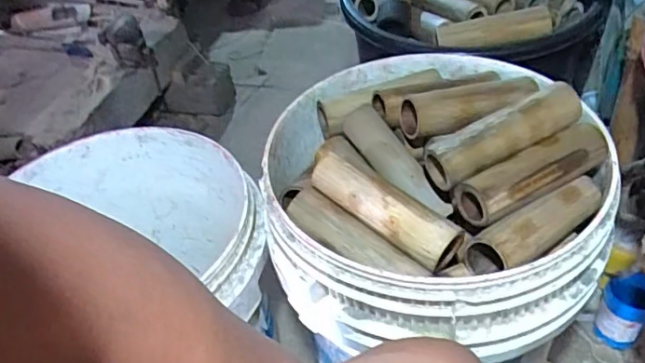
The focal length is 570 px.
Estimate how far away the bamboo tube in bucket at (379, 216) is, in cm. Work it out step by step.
Edges: (316, 164), (453, 255)
True size ≈ 18.5 cm
Apparent size = √((453 − 316)² + (255 − 164)²) = 164 px
Depth = focal length × true size / apparent size = 570 × 18.5 / 164 = 64.3 cm
